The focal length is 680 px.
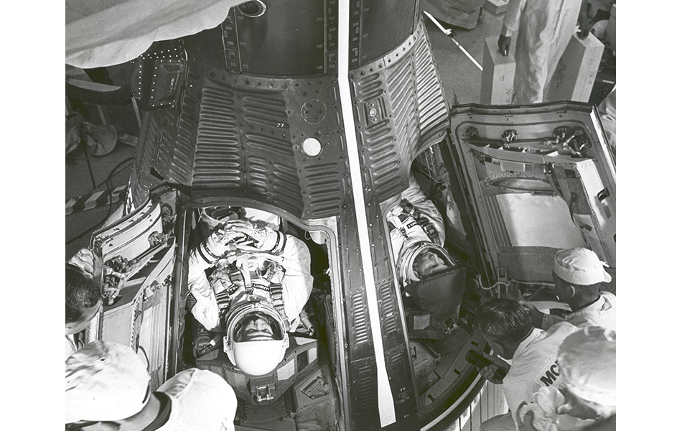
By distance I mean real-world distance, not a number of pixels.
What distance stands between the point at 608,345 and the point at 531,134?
31.3 inches

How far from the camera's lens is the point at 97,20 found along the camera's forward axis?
83.1 inches

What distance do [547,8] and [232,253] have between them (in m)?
1.38

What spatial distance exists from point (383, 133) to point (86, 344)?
1.21 metres

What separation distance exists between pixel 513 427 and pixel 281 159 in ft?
4.09

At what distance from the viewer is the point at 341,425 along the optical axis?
240 centimetres

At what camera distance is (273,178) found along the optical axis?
2314mm

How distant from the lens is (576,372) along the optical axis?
2.37 meters

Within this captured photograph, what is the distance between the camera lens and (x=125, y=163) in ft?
7.68

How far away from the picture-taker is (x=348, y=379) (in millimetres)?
2387

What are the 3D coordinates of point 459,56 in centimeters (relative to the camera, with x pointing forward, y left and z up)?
(243, -42, 57)

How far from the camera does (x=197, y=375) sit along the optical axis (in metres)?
2.32

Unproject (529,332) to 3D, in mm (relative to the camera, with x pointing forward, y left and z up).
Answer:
(2441, -673, -417)

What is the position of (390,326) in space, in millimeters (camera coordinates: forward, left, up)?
(2424, -177, -393)

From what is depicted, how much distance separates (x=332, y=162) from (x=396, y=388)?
0.83 meters

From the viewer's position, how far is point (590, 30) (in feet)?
7.78

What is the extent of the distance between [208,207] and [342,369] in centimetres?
73

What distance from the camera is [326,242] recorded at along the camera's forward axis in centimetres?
236
